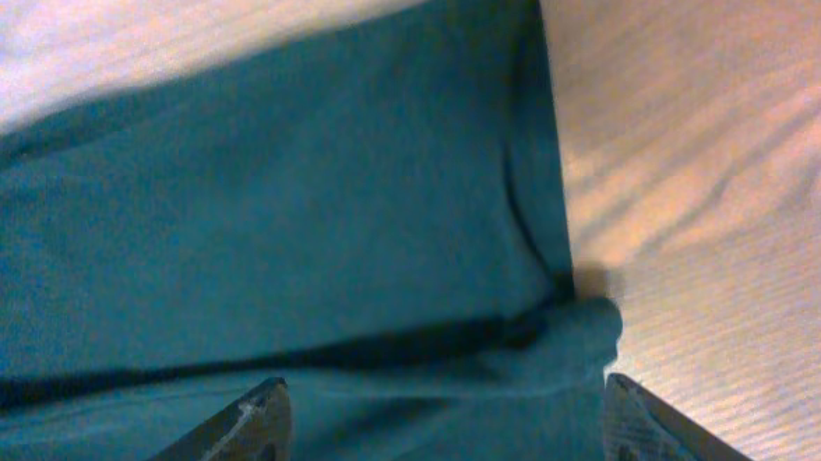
The Euclidean distance from the gripper fingertips to the cloth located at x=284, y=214 is 19 centimetres.
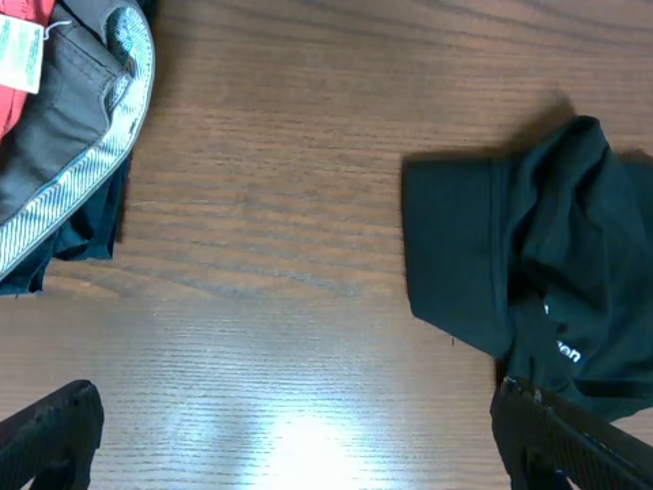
The Euclidean distance from the gripper fingertips to the small white tag is 22 centimetres.
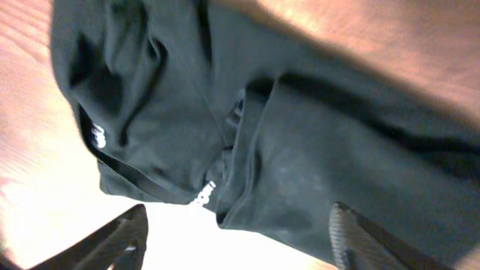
The Euclidean distance from the gripper fingertips to the black garment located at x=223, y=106 is 12 centimetres.
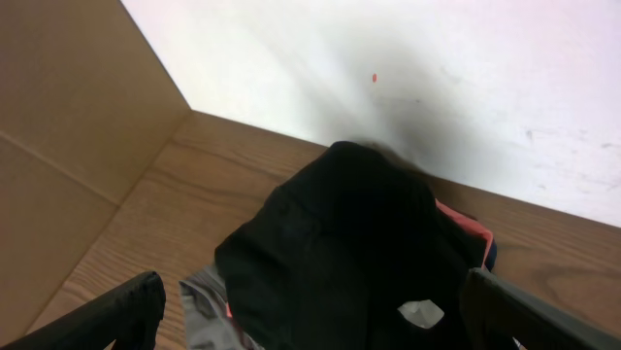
The Euclidean distance from the gripper fingertips to the black fabric located at x=350, y=248 is 20 centimetres.
